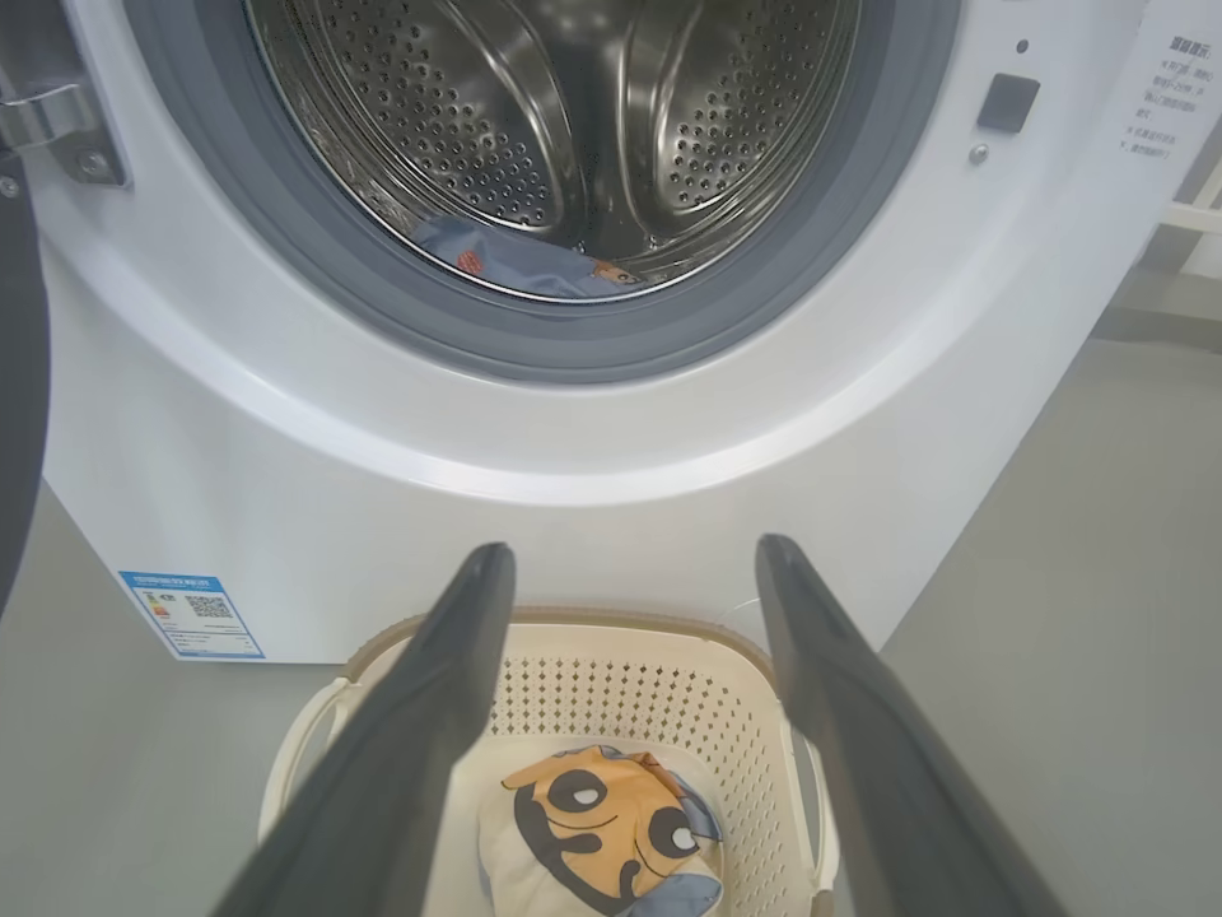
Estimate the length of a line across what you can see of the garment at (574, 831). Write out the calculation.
Actual span: about 16.4 cm
Endpoints: (479, 831), (718, 831)
Span in the image = 718 - 479 = 239 px
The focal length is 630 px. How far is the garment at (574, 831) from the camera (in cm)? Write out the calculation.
Distance from the camera = focal length * actual span / span in the image = 630 * 16.4 / 239 = 43.2 cm
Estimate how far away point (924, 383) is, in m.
0.35
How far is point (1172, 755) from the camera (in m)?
0.56
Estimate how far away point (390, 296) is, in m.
0.32
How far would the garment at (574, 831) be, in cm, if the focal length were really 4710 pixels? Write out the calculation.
Distance from the camera = focal length * actual span / span in the image = 4710 * 16.4 / 239 = 323.2 cm
